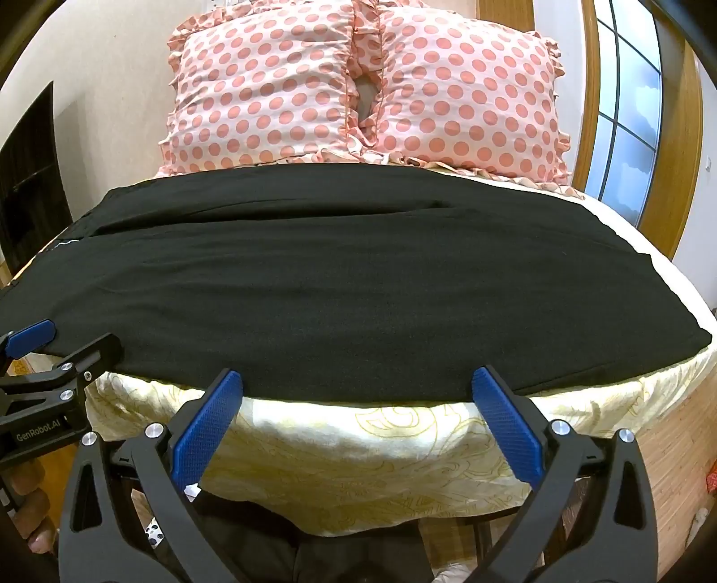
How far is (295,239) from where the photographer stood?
207 mm

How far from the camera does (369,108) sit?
51.3 centimetres

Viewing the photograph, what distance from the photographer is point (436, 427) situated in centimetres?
10.0

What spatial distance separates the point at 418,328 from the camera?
0.447ft

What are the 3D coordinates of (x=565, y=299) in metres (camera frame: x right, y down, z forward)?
(0.142, 0.006, 0.153)

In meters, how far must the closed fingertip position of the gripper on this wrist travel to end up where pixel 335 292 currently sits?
0.049

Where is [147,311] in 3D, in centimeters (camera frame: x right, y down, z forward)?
(-13.7, 1.3, 14.0)

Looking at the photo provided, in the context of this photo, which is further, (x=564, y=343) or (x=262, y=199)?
(x=262, y=199)

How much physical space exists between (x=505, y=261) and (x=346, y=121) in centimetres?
43.4

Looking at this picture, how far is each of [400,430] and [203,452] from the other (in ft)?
0.243

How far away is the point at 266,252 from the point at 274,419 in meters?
0.126

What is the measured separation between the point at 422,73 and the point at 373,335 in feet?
1.612

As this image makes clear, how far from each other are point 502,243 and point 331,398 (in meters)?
0.183

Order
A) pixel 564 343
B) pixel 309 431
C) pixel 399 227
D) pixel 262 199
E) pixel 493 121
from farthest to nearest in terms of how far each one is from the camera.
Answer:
1. pixel 493 121
2. pixel 262 199
3. pixel 399 227
4. pixel 564 343
5. pixel 309 431

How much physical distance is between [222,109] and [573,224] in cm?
63.6

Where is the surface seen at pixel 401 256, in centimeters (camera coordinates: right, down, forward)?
(2.9, -2.4, 18.8)

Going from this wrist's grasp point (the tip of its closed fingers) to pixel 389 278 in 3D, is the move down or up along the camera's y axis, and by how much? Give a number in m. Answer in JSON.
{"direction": "up", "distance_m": 0.044}

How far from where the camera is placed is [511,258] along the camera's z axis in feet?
0.622

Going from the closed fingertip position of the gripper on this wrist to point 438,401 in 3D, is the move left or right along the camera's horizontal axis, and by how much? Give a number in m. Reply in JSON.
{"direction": "right", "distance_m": 0.033}

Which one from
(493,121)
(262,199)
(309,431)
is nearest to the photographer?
(309,431)

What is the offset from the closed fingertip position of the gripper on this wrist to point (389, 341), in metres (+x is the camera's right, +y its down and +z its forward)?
(0.013, -0.013, 0.001)

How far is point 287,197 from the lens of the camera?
0.255 meters

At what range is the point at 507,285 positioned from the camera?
16.3 cm

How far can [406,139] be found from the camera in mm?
443

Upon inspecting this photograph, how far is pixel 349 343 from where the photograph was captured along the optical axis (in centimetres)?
12.9

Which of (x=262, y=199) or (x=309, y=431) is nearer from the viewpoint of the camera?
(x=309, y=431)

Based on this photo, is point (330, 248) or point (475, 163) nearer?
point (330, 248)
